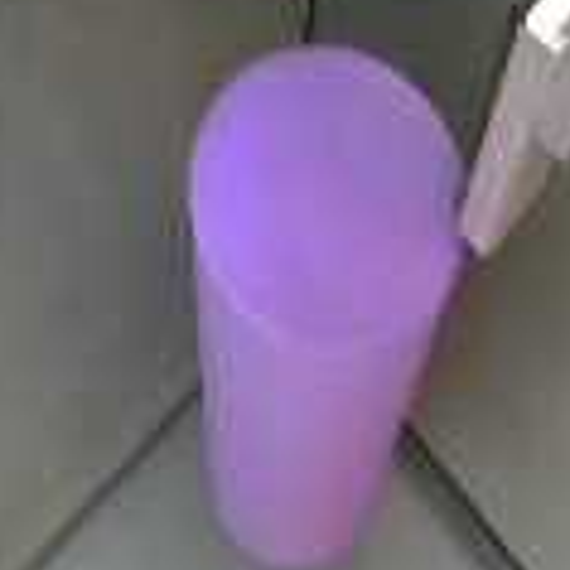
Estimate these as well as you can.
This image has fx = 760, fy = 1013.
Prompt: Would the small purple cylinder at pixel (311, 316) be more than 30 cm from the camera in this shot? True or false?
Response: False.

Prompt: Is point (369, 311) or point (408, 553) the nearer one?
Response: point (369, 311)

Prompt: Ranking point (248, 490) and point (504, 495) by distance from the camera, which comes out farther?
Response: point (504, 495)

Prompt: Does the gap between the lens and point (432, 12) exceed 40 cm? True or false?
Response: False.

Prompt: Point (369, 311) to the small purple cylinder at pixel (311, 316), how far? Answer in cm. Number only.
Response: 1.0

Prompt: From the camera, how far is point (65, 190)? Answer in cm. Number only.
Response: 19.0

